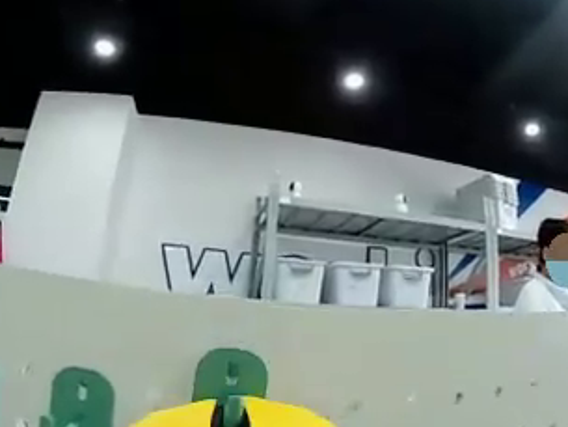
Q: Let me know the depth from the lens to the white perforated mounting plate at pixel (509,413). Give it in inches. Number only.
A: 6.0
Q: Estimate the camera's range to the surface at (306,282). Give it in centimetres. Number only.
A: 209.7
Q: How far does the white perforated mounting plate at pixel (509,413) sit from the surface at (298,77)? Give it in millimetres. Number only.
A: 2831
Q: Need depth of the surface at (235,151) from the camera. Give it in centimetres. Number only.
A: 282.5
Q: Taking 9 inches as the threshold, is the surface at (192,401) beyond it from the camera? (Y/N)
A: N
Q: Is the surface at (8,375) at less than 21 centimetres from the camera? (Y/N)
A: Y
